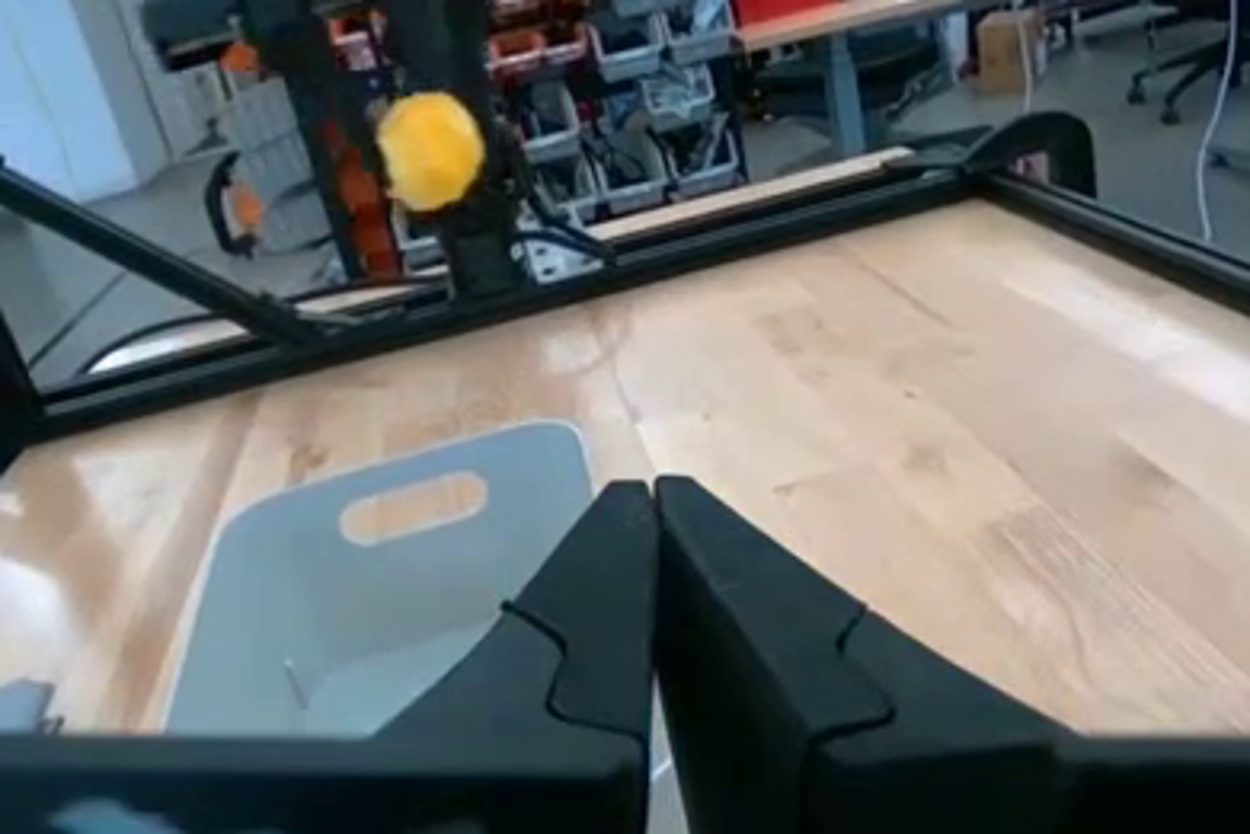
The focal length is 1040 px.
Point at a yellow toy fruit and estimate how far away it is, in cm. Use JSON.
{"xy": [429, 142], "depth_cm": 42.4}
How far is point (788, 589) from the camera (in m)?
0.077
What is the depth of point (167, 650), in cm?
45.4
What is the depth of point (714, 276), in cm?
72.9
